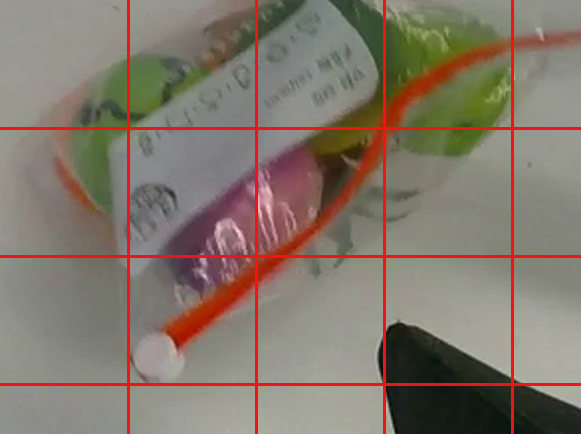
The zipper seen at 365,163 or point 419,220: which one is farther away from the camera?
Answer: Point 419,220
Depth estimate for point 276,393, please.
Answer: 42.8 centimetres
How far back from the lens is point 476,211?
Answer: 49.6 centimetres
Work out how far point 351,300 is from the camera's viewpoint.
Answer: 45.8 centimetres
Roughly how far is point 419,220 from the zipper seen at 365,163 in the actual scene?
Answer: 15.1 centimetres
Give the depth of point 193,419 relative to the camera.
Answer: 41.5 centimetres
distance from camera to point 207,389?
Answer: 42.3 centimetres
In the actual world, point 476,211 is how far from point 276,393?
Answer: 17.1 centimetres
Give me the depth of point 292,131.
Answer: 32.4 centimetres
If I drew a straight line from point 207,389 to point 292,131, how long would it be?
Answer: 17.0 centimetres
